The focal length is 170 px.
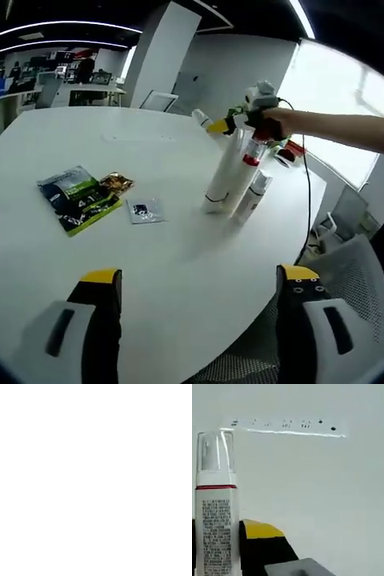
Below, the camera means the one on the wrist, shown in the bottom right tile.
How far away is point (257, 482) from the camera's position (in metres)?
0.296

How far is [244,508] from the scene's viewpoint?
0.889 ft

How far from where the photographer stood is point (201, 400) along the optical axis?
484 mm

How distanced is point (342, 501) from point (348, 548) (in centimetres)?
7.3

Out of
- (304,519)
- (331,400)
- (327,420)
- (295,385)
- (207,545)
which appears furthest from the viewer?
(295,385)

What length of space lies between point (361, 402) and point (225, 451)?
40.4cm

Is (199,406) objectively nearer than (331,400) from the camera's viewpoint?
No

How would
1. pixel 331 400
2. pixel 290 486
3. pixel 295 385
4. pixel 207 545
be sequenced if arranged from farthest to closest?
pixel 295 385
pixel 331 400
pixel 290 486
pixel 207 545

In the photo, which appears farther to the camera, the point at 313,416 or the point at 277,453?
the point at 313,416

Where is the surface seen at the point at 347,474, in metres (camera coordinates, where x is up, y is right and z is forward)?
(0.004, 0.104, 0.289)

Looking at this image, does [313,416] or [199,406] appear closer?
[313,416]

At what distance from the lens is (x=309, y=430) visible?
13.82 inches

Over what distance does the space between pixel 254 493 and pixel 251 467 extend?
56mm

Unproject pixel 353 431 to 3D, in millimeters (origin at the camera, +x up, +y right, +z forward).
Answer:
(88, 143, 338)

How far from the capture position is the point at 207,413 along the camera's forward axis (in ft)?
1.414

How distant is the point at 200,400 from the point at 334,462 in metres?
0.473

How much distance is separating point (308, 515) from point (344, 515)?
2.22 inches

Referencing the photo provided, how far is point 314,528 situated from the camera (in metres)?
0.247

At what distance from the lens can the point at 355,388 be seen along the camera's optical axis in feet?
1.391

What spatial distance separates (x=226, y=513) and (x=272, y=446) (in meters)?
0.254

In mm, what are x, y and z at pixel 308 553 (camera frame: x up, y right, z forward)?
(-100, 35, 228)

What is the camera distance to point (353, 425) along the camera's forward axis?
347 mm

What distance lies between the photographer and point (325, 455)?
314 millimetres
